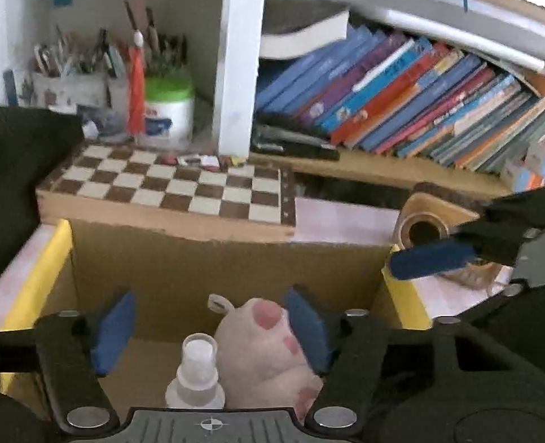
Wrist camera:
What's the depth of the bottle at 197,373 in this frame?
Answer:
~8 inches
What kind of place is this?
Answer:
It looks like a cluttered indoor desk or table with shelves behind it.
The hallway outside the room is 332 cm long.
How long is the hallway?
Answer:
332 cm
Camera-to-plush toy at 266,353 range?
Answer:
~10 inches
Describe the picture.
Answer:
A gripper reaches over an open cardboard box holding a white bottle and a pink plush toy, with a checkered board, books and cups of pens behind it.
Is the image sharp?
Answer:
No, it looks somewhat soft and blurry, though the main objects are still recognizable.
